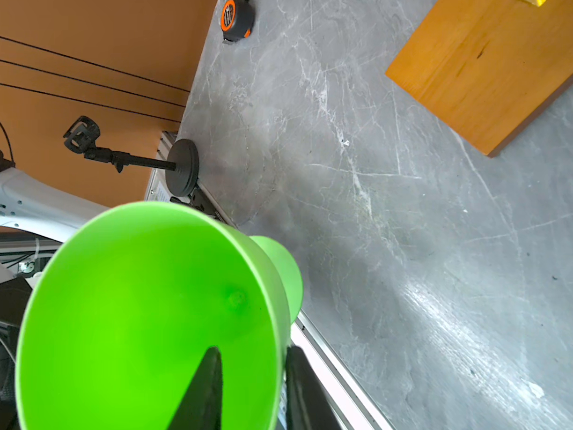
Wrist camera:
the surface at <336, 63> minus the surface at <514, 160> depth (meters) = 0.110
camera range to the surface at <265, 211> (meters) = 0.464
d_depth(the surface at <53, 155>, the surface at <538, 11>) (meters) = 0.352
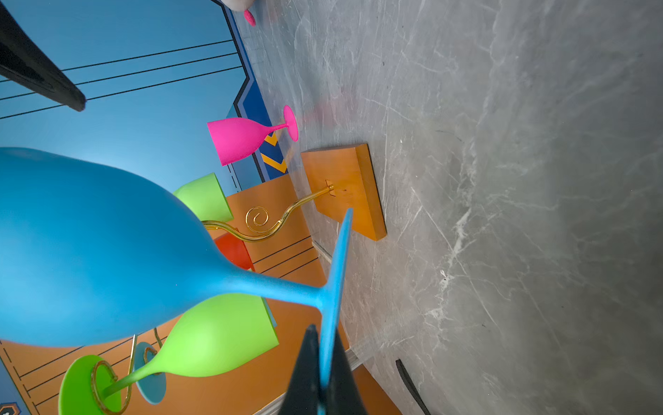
the surface at <298, 341> minus the surface at <533, 187> depth (meters) = 0.613
camera range to the surface at <111, 54> (meters) = 0.570
d_depth(the surface at <172, 122>, the surface at <391, 279>) (meters) = 0.260
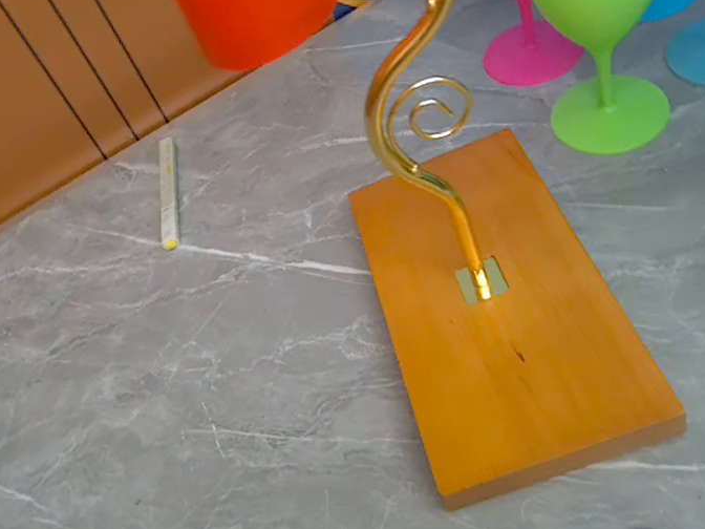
the surface at <318, 166> minus the surface at <220, 49> depth (meters) = 0.219
camera range to the surface at <276, 483> (meters) = 0.417
d_depth(the surface at <94, 211>, the surface at <500, 388>) (meters) = 0.233
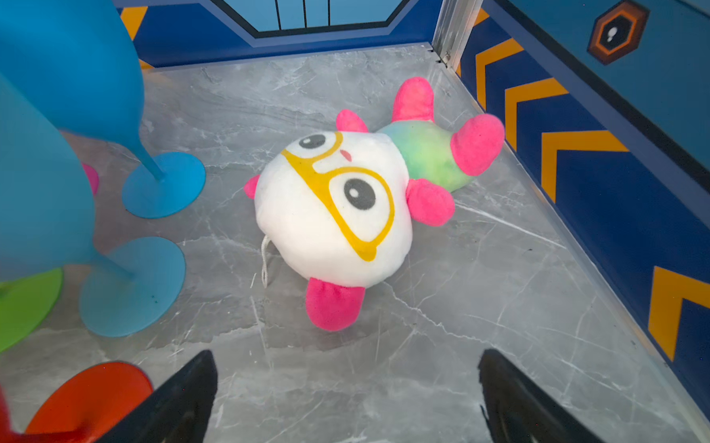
the surface at <421, 144> minus the surface at <165, 405> depth (meters) = 0.138
camera range to the surface at <72, 203> (meters) = 0.124
